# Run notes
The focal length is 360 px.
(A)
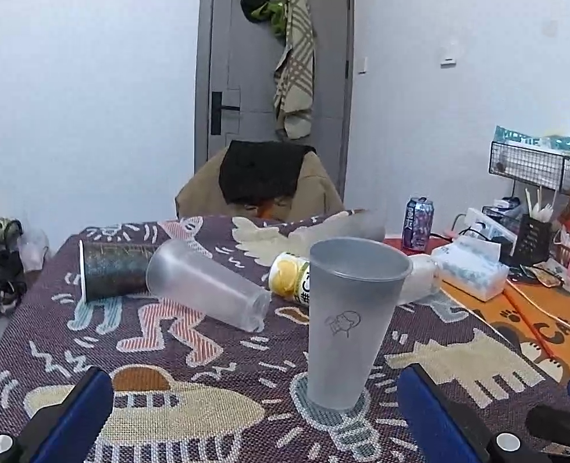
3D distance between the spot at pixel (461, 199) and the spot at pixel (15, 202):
7.2ft
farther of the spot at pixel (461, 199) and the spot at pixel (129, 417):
the spot at pixel (461, 199)
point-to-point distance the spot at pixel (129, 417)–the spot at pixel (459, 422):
1.0ft
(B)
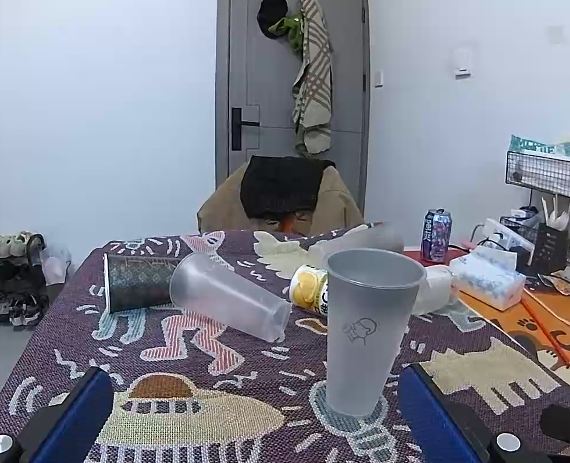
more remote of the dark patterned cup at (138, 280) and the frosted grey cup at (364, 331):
the dark patterned cup
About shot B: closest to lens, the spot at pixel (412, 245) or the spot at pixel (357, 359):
the spot at pixel (357, 359)
